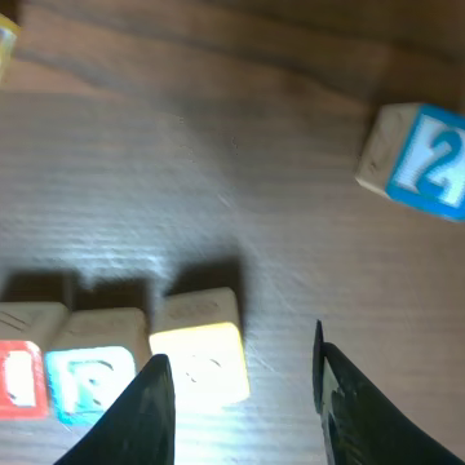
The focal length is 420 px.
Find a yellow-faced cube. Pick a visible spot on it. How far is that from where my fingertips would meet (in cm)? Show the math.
Where the fingertips would meet: at (232, 384), depth ≈ 9.5 cm
Yellow-faced cube: at (195, 333), depth ≈ 14.1 cm
Forward = object depth − fingertip depth = 14.1 − 9.5 = 4.6 cm
Right of the fingertips ≈ -1.3 cm
Down from the fingertips ≈ 0.0 cm
Total distance = √(forward² + right² + down²) = √(4.6² + (-1.3)² + 0.0²) = 4.8 cm
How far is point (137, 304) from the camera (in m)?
0.17
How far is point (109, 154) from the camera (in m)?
0.15
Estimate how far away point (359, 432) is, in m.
0.06
